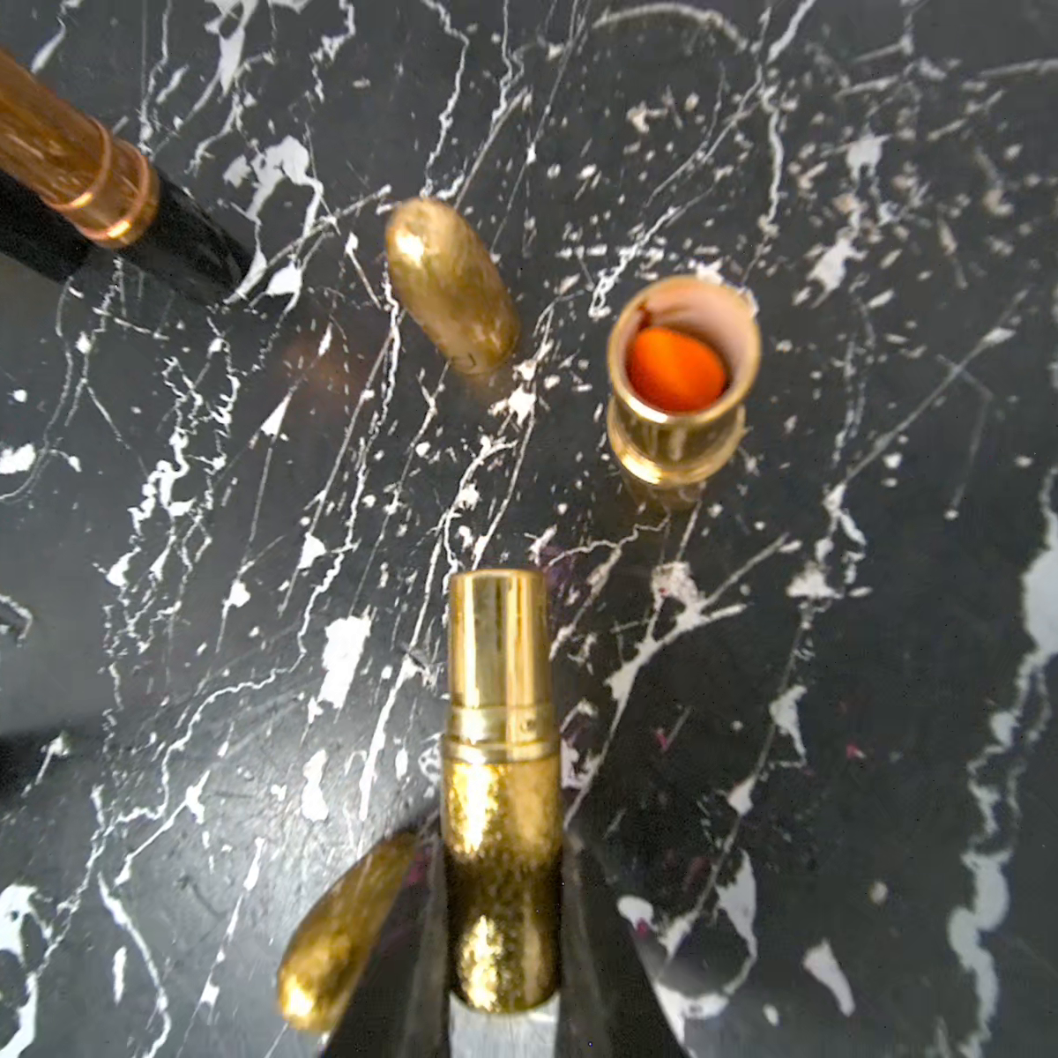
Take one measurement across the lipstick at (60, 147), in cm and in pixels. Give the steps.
True size ≈ 1.6 cm
Opposite edges: (30, 187), (86, 115)
Size in pixels = √((86 - 30)² + (187 - 115)²) = 91 px
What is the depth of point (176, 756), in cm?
14.3
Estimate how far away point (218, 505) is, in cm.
14.8
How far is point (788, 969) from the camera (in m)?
0.109
